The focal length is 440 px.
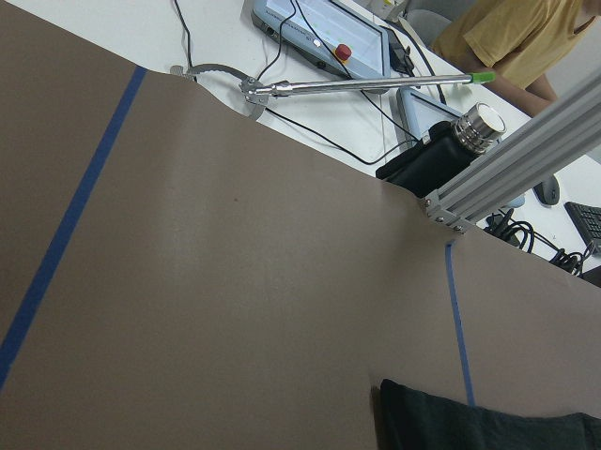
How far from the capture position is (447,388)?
16.91 inches

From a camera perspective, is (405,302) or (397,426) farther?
(405,302)

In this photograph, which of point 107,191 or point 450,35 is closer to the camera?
point 107,191

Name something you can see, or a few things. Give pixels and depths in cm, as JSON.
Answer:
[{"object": "metal bottle", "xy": [479, 127], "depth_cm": 50.8}, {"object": "aluminium post", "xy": [507, 158], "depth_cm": 46.6}]

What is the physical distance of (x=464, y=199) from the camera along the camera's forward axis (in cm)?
52.3

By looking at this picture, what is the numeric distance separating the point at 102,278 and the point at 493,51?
131.5 centimetres

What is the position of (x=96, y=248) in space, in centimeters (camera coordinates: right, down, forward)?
(-15.0, 1.6, 32.1)

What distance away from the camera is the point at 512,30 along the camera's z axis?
48.61 inches

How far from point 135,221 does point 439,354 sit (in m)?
0.32

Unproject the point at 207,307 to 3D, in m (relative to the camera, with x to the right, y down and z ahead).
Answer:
(-0.074, 0.063, 0.342)

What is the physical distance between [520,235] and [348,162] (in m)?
0.37

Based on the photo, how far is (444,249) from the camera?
541 mm

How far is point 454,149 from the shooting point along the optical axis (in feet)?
1.73

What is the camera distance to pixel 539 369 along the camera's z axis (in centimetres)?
52.0

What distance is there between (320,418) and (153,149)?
27.0cm

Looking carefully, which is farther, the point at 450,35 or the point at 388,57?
the point at 450,35

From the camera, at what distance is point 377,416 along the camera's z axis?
0.37 m

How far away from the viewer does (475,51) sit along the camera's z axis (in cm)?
129.6
